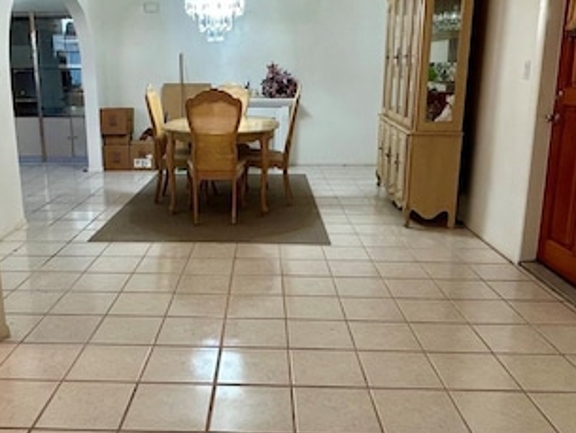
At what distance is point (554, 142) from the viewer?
3389mm

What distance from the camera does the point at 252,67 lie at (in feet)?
21.9

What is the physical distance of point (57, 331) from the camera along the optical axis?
2.48m

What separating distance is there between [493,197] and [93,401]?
3.04 meters

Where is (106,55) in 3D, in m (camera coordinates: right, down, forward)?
(-2.28, -2.01, 6.55)

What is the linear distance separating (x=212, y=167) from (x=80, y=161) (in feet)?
12.0

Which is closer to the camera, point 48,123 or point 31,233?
point 31,233

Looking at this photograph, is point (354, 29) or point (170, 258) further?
point (354, 29)

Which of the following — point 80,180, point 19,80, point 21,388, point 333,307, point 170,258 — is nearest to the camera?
point 21,388

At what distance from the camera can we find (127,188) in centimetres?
550

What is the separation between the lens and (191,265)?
11.0 feet

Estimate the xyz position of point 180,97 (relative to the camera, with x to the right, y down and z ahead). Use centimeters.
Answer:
(-136, -149, 662)

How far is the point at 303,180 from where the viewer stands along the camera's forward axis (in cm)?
595

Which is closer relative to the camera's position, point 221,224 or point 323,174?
point 221,224

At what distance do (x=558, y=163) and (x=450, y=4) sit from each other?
4.77ft

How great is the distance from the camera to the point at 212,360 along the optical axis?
2293 millimetres

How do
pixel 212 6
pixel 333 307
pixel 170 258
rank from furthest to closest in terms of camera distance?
pixel 212 6, pixel 170 258, pixel 333 307

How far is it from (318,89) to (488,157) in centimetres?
310

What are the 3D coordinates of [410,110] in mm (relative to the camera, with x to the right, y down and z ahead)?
(916, -816, 4227)

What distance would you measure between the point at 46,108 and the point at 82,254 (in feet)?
14.4

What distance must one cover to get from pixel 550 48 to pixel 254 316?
2305 millimetres

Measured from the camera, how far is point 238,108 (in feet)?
12.9

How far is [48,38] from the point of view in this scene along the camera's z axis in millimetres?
6993
